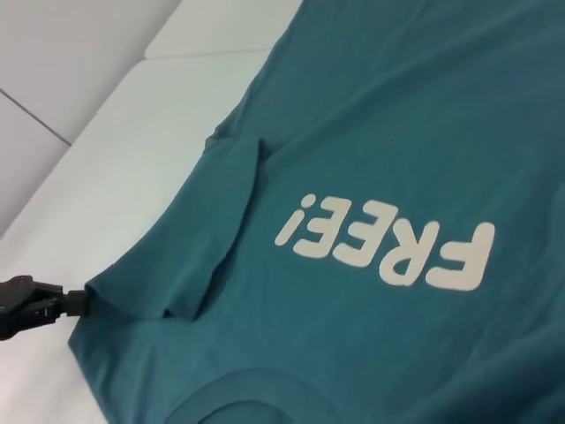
Q1. What's the range from the camera to the surface at <550, 325>? In cm, please. No need to be exact. Return JSON.
A1. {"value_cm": 26}

Q2. Which of the surface at <31, 235> and the surface at <343, 321> is at the greater distance from the camera? Return JSON.
A2. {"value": "surface at <31, 235>"}

Q3. Work out how far the surface at <169, 356> is from the camera's viewpoint. In cm, please. No need to be exact. Return JSON.
A3. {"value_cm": 44}

Q4. the camera and the surface at <270, 225> more than 30 cm apart? Return JSON.
A4. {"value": true}

Q5. Camera distance of the surface at <310, 164>? In cm, please. No need to be exact. Return JSON.
A5. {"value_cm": 47}

Q6. What's the depth to the surface at <421, 395>? In cm, please. No need to be exact. Return JSON.
A6. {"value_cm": 30}

